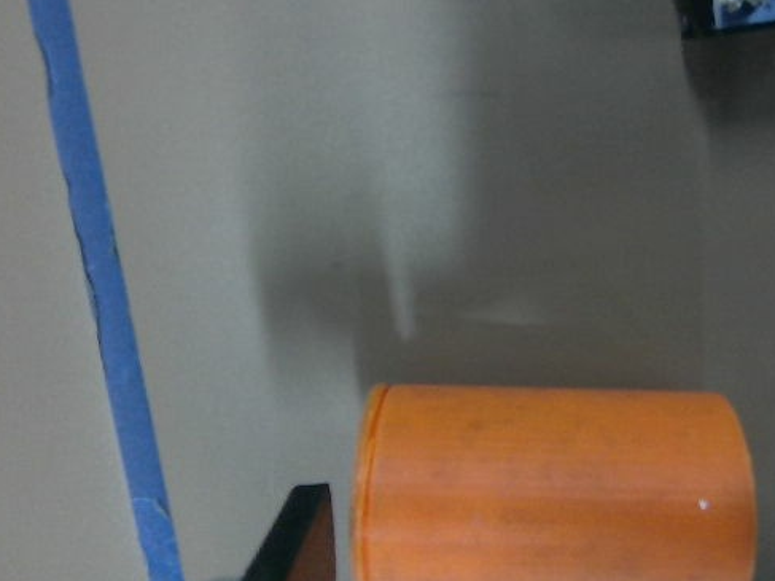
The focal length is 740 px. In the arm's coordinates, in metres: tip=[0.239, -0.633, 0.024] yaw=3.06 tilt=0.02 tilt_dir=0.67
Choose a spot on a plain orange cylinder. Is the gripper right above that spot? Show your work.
Plain orange cylinder: at (553, 484)
Spot straight below the gripper: (551, 496)
Gap right in the picture ≈ 0.000 m
Gap up in the picture ≈ 0.009 m
Picture right, in the arm's axes = (cos(yaw), sin(yaw)) = (cos(3.06), sin(3.06)) = (-0.997, 0.082)
Picture up, in the arm's axes = (-sin(yaw), cos(yaw)) = (-0.082, -0.997)
Move = gap right × picture right + gap up × picture up = 0.000 × (-0.997, 0.082) + 0.009 × (-0.082, -0.997) = (-0.001, -0.009) m
Goal = tip + move = (0.239, -0.633) + (-0.001, -0.009) = (0.238, -0.642) m
Length of the move = √((-0.001)² + (-0.009)²) = 0.009 m
Lined up (within 0.02 m)? 0.009 < 0.02, so yes
